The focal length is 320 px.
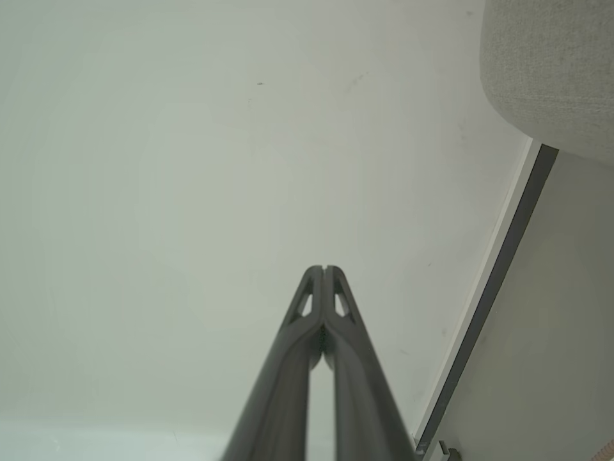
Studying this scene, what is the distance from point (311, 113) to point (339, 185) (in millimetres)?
140

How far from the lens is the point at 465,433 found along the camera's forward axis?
0.771 m

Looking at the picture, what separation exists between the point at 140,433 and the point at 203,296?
0.535 meters

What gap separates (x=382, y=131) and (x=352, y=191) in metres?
0.121

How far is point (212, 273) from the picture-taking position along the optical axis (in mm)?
671

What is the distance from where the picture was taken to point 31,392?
822 millimetres

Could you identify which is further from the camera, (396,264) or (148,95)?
(396,264)

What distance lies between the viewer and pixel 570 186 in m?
0.514

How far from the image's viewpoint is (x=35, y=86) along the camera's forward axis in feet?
1.667

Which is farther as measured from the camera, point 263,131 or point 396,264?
point 396,264

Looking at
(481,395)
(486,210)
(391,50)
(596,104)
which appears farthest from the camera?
(481,395)

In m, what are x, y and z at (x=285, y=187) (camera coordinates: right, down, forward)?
(-0.041, -0.079, 0.592)

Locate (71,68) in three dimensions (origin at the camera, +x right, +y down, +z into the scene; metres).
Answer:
(-0.373, -0.256, 0.499)

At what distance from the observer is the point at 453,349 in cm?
76.4

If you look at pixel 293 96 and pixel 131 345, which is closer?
pixel 293 96

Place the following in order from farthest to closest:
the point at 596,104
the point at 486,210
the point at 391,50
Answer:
1. the point at 486,210
2. the point at 391,50
3. the point at 596,104

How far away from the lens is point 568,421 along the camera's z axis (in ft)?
1.568

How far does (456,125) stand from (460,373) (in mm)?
652

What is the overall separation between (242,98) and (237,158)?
102 millimetres

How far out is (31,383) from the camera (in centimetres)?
80.5

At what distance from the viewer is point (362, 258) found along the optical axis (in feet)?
2.156

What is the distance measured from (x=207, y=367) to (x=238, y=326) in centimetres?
15.6

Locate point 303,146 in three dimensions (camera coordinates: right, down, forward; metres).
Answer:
(-0.007, -0.149, 0.559)
